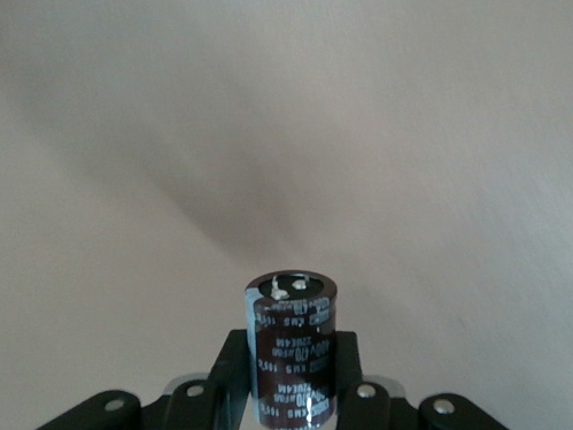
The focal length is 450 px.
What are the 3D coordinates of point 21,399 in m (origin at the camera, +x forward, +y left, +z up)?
(0.288, 0.163, -0.113)

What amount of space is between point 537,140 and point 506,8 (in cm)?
5.8

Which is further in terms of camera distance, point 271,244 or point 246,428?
point 246,428

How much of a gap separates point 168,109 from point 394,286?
0.141 metres

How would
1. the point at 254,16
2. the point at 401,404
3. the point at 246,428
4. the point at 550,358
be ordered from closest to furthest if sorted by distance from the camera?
the point at 401,404 < the point at 254,16 < the point at 550,358 < the point at 246,428

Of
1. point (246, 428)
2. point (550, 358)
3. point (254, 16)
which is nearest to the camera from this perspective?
point (254, 16)

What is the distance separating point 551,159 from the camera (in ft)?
0.624

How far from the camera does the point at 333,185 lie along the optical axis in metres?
0.213

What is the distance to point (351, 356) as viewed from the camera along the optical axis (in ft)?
0.463

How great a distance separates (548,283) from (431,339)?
64 millimetres

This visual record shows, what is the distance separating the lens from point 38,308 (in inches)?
10.44

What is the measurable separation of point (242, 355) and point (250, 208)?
0.298 feet

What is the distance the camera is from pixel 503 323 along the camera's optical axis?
8.55 inches

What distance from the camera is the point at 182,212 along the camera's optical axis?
0.758 ft

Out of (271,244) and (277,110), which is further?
(271,244)

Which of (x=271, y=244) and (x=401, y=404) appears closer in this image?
(x=401, y=404)

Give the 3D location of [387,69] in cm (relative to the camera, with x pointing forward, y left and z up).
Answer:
(19.3, -4.5, 6.4)

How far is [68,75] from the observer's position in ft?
0.723

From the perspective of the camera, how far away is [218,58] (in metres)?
0.205

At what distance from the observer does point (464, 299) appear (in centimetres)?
21.7

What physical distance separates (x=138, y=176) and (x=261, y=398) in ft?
0.438

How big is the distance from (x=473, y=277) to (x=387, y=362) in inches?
2.56

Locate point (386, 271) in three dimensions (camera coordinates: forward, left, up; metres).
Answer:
(0.220, -0.050, -0.028)
